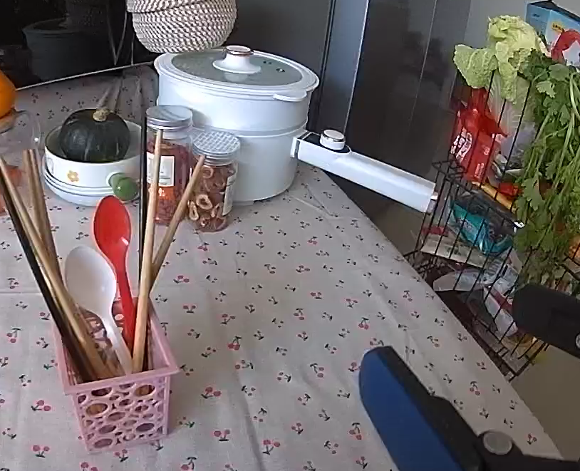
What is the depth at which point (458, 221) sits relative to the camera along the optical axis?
2.208 feet

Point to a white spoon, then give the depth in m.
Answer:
(90, 281), 0.282 m

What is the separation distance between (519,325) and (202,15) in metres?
0.569

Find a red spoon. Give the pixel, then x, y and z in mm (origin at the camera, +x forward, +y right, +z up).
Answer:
(115, 235), at (280, -117, 0)

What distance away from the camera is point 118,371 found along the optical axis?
298 millimetres

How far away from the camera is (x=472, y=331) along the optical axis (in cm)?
65.6

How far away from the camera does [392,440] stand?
0.321 feet

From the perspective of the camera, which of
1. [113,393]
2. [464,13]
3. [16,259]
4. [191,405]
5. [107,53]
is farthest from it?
[464,13]

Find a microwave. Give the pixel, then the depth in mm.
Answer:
(30, 14), 508 mm

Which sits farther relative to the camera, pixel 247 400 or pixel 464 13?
pixel 464 13

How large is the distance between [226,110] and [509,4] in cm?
265.1

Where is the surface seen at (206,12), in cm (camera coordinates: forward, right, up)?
(56.1, -10.3, 31.8)

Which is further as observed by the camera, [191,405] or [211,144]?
[211,144]

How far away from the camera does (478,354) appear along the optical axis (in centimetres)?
46.4

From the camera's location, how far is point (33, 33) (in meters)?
0.532

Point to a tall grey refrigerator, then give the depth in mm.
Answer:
(393, 14), 780 mm

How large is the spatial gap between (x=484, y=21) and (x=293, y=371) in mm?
2805

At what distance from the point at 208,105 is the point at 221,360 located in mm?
304

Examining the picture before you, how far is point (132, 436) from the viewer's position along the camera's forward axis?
301mm

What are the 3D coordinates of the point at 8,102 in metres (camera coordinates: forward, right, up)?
(0.441, -0.339, 0.169)

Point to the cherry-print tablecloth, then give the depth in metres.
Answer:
(265, 349), 0.424 metres

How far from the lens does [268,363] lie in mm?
411
